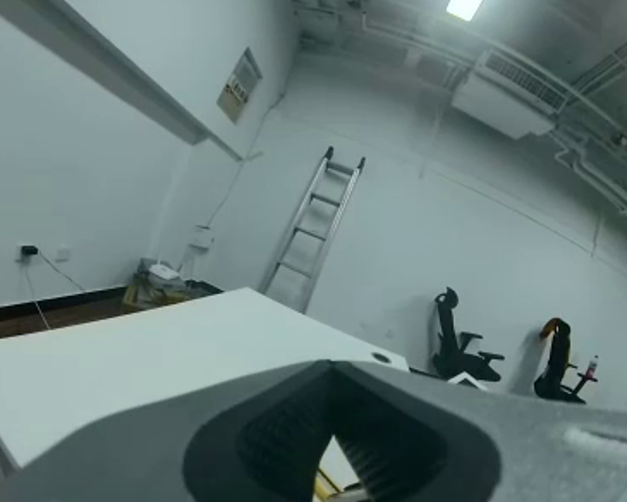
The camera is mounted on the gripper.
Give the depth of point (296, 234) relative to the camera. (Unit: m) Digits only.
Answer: 2.676
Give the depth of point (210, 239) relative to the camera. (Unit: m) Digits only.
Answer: 2.634
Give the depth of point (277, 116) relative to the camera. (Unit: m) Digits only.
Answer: 2.726
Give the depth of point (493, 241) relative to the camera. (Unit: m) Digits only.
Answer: 2.518
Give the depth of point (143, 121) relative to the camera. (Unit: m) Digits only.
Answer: 1.424
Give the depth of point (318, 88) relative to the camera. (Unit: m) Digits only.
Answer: 2.694
